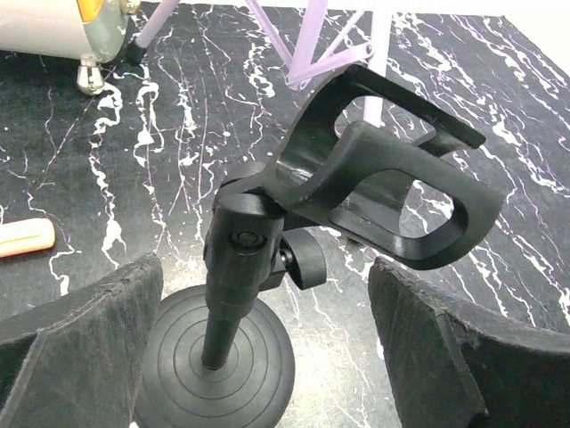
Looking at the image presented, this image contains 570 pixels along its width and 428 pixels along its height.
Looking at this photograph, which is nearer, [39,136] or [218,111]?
[39,136]

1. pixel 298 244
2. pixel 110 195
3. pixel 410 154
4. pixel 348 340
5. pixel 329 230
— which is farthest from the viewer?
pixel 329 230

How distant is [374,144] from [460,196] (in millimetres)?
28

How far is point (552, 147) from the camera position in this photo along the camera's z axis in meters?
0.511

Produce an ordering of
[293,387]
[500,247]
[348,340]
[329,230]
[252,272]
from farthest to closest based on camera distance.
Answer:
[500,247] → [329,230] → [348,340] → [293,387] → [252,272]

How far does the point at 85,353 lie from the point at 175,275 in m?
0.208

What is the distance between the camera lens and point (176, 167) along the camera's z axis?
351 millimetres

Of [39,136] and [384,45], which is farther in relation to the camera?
[39,136]

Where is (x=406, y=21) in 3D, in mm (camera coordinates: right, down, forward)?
(197, -312, 632)

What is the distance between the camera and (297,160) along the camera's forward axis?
4.56 inches

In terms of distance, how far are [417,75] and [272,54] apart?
205 mm

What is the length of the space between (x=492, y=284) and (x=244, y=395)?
0.805ft

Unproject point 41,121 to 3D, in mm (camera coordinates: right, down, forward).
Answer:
(-225, -85, 345)

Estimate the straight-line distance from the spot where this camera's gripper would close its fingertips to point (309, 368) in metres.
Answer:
0.156

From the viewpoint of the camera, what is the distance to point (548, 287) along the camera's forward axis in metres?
0.369

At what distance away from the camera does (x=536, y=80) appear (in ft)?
1.997

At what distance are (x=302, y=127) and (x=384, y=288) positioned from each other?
61mm

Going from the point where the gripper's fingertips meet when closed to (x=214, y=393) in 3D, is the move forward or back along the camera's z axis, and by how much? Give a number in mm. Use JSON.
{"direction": "forward", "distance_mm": 100}

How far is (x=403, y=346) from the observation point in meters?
0.112

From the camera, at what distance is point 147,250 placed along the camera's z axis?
0.974 feet

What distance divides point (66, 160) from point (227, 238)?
0.892ft

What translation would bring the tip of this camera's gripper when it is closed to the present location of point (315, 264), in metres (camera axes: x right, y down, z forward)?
(0.020, 0.002, 0.011)

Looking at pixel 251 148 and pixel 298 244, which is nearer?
pixel 298 244

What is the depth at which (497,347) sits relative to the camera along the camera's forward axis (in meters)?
0.067

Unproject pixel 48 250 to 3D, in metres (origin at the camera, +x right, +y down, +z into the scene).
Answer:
(-0.176, 0.027, 0.278)

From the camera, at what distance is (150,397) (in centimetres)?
23.9

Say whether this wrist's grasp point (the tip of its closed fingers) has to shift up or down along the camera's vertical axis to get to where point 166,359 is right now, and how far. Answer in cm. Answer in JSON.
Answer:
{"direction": "down", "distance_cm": 7.9}
